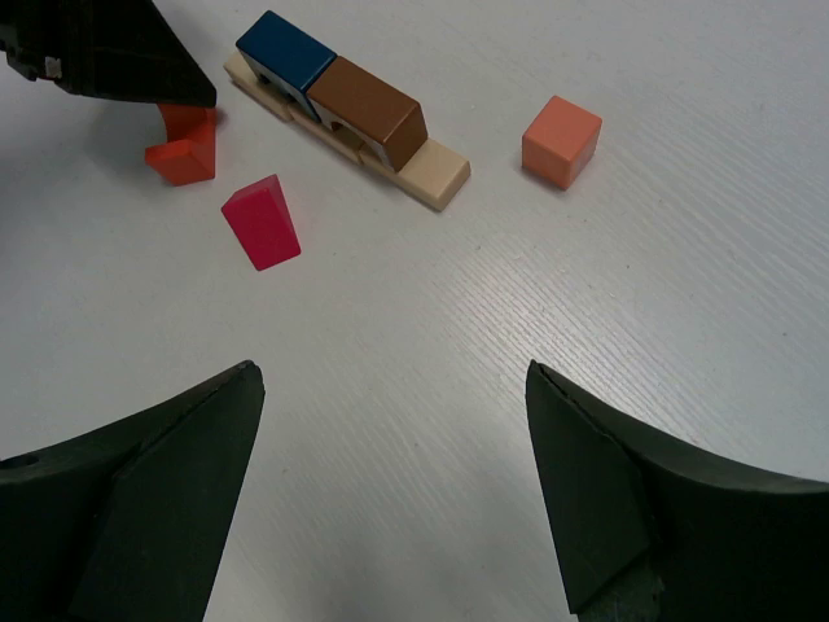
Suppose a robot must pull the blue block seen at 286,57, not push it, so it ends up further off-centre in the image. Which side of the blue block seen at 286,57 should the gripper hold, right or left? left
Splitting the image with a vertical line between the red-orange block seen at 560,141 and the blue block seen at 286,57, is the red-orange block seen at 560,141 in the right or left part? right
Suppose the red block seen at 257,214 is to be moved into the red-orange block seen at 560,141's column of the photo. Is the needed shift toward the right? yes
